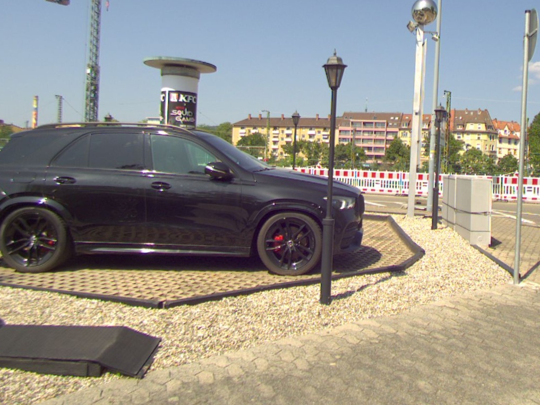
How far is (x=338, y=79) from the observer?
481 cm

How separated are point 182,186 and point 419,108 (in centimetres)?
632

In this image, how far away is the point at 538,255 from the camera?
770 cm

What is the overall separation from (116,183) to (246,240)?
1.65 m

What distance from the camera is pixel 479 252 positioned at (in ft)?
25.0

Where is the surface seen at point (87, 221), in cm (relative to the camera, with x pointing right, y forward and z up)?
(-209, 653, -20)

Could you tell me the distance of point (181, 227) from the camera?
21.0 ft

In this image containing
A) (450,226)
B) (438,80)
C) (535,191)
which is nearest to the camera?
(450,226)

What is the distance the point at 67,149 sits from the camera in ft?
22.0

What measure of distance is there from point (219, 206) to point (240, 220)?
299 mm

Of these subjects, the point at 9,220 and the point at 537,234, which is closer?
the point at 9,220

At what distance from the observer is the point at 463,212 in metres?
8.81

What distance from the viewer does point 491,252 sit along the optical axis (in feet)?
24.9

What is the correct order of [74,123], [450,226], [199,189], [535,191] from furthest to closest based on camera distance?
[535,191]
[450,226]
[74,123]
[199,189]

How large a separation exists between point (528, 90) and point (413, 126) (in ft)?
16.0

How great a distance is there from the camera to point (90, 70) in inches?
2852

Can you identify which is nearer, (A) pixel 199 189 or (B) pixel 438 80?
(A) pixel 199 189

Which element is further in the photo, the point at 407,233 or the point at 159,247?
the point at 407,233

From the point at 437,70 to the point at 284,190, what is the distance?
10.2 meters

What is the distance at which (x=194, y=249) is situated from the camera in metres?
6.49

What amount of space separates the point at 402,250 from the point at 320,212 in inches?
106

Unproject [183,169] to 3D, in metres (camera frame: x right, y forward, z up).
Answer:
(-1.20, 7.74, 0.47)

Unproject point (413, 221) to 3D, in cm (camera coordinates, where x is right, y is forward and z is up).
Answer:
(292, 1052, -39)
